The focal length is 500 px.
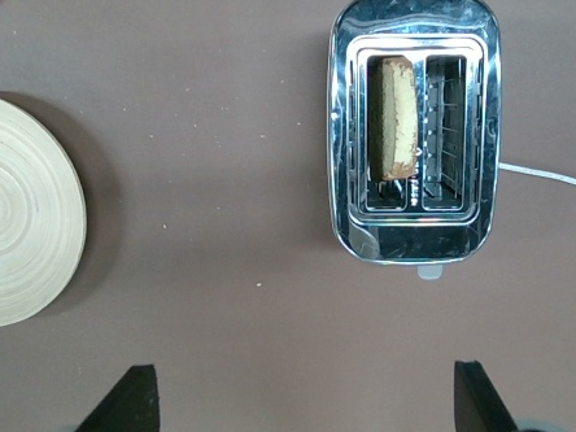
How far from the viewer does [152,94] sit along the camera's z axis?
63.8 cm

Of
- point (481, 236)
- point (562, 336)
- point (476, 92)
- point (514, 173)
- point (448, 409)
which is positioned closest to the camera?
point (476, 92)

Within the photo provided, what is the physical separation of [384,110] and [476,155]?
0.093m

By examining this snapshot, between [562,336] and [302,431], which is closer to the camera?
[562,336]

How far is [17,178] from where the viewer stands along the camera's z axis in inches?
26.25

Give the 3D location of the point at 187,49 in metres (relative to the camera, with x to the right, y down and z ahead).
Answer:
(-0.123, -0.204, 0.620)

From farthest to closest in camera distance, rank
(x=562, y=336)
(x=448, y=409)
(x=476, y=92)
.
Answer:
(x=448, y=409), (x=562, y=336), (x=476, y=92)

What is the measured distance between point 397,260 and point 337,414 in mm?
340

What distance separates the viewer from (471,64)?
0.416m

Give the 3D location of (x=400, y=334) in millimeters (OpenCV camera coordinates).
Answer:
(151, 159, 672)

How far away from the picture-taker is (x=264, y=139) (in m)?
0.635

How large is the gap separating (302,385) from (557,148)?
46.1cm

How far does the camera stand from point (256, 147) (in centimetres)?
63.8

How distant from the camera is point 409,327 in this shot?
2.194 feet

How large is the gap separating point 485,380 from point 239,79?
0.546m

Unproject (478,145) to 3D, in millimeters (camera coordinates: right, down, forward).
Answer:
(171, -63, 435)

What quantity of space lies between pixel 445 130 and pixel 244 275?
0.323 metres

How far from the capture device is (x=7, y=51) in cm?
64.7

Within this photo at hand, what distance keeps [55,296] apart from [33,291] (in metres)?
0.032

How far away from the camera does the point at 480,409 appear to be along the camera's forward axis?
0.119 metres

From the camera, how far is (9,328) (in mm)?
734

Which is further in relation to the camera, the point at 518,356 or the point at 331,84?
the point at 518,356

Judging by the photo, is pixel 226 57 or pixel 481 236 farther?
pixel 226 57
